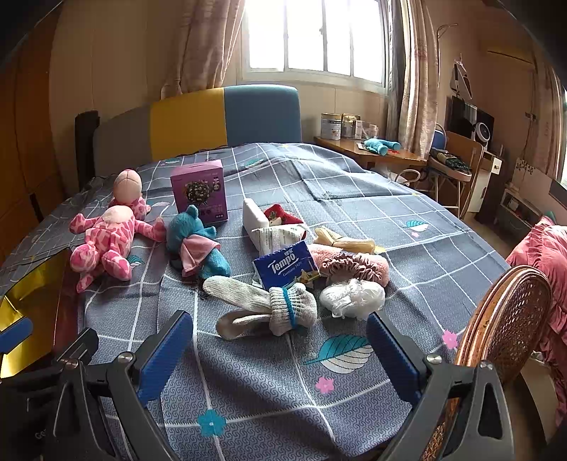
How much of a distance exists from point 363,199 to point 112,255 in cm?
56.8

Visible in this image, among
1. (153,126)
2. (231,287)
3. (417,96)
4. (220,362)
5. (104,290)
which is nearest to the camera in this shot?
(220,362)

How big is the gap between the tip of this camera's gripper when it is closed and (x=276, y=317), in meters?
0.091

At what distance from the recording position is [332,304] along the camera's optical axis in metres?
0.234

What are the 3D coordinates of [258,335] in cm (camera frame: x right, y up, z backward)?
(-2.3, -10.0, -23.4)

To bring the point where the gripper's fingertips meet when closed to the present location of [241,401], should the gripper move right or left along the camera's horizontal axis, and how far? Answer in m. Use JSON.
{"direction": "left", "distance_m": 0.036}

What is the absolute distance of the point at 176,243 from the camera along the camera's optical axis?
0.326m

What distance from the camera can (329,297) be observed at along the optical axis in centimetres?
24.1

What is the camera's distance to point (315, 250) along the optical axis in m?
0.309

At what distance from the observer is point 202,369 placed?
191mm

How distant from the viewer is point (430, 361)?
60 millimetres

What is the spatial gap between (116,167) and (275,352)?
114.5 cm

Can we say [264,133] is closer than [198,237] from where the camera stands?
No

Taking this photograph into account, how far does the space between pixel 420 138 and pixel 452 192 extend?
668 millimetres

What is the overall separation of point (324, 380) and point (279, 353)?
0.058 meters

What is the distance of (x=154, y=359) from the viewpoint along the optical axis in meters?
0.068

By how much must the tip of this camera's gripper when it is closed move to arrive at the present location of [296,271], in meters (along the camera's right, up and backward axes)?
(0.022, 0.007, -0.144)

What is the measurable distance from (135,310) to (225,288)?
15.4 centimetres

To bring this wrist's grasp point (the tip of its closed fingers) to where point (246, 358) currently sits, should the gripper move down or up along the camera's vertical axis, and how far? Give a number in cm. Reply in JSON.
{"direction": "down", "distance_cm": 7.8}

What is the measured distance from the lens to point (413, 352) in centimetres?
6.8

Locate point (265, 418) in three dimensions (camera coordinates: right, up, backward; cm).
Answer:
(-1.1, -15.5, -15.3)

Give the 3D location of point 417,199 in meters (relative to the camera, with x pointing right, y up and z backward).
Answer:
(0.426, 0.148, -0.554)

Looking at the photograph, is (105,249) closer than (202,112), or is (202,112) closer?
(105,249)

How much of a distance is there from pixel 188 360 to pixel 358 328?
197 millimetres

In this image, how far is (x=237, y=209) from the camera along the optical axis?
1.587 ft

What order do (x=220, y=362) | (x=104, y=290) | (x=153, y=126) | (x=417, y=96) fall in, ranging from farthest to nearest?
(x=417, y=96) > (x=153, y=126) > (x=104, y=290) > (x=220, y=362)

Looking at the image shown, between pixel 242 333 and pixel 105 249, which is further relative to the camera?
pixel 105 249
